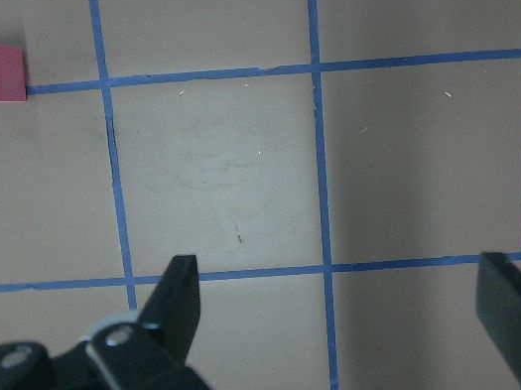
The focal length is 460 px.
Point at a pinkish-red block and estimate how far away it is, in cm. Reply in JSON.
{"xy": [1, 66], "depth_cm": 49.0}
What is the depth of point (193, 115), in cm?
53.3
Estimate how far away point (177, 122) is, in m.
0.534
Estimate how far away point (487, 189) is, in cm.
54.2
